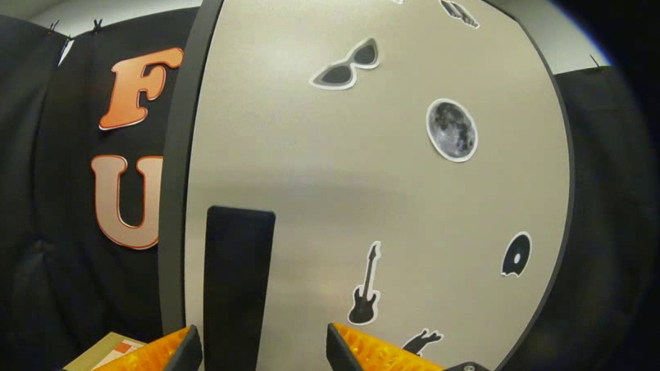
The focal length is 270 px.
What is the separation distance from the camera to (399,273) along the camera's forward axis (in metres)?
0.159

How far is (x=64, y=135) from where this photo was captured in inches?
20.85

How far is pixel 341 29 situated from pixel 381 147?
99 mm

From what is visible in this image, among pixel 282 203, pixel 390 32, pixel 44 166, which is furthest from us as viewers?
pixel 44 166

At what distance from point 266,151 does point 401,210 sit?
8.8 cm

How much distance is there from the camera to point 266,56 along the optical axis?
145 millimetres

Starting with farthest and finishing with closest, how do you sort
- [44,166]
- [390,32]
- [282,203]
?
[44,166] > [390,32] > [282,203]

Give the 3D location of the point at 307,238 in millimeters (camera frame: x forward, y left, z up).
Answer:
(147, 12, -34)

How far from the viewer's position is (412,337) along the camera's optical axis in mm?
163

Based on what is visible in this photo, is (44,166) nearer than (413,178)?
No

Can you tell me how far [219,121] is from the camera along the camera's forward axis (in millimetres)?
138

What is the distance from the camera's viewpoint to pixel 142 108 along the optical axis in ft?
1.951

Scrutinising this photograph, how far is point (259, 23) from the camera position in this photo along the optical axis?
14.5 centimetres

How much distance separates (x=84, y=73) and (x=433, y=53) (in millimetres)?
1051

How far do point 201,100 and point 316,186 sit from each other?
0.088 m

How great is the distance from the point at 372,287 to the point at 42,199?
0.965 metres

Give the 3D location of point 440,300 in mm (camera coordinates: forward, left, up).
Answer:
(167, -86, -89)

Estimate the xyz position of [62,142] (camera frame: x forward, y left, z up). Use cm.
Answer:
(52.6, 81.6, 20.4)

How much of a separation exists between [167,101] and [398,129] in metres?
0.685

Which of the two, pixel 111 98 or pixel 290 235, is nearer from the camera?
pixel 290 235

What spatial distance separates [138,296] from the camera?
0.551 metres

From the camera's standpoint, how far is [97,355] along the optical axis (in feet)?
0.960

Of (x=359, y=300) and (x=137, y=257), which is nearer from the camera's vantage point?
(x=359, y=300)
